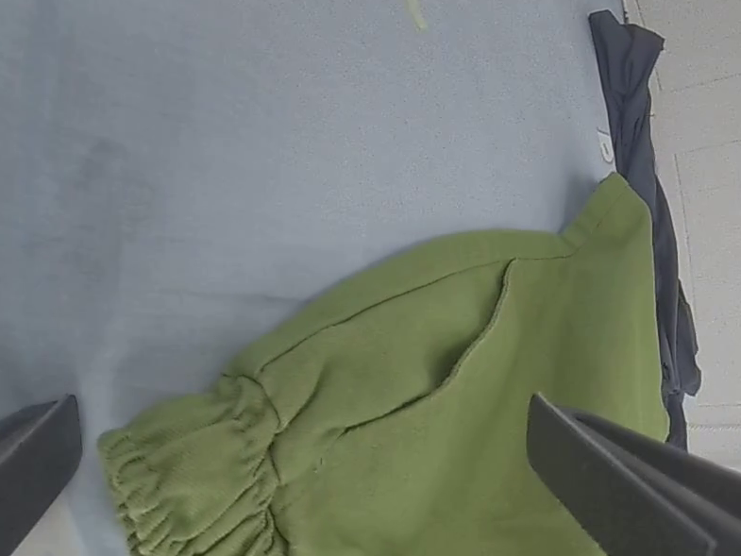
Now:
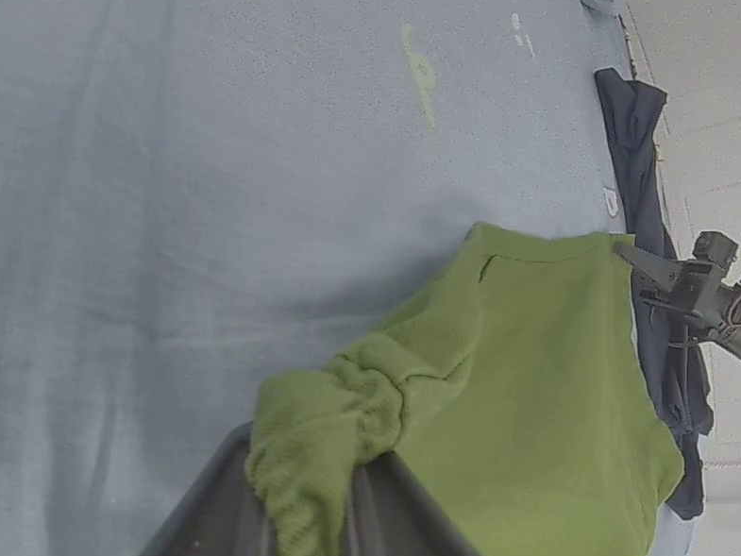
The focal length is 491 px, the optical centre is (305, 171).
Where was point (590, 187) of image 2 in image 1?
[584, 128]
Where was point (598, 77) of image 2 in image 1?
[593, 20]
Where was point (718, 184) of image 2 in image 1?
[708, 142]
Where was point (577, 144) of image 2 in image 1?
[572, 82]
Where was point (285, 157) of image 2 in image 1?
[226, 25]
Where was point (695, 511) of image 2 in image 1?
hidden
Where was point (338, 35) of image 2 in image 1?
out of view
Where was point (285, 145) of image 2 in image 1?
[227, 12]
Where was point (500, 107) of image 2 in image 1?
[492, 23]
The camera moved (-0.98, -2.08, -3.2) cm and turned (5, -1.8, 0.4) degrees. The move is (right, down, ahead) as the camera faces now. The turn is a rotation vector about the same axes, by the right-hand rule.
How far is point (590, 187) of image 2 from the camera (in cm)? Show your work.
Same point in image 1: (584, 128)
Lens distortion: too large to triangulate
Estimated depth ≈ 42.2 cm
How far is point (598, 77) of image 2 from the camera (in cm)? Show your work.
Same point in image 1: (593, 20)
Lens distortion: too large to triangulate
Estimated depth ≈ 56.8 cm
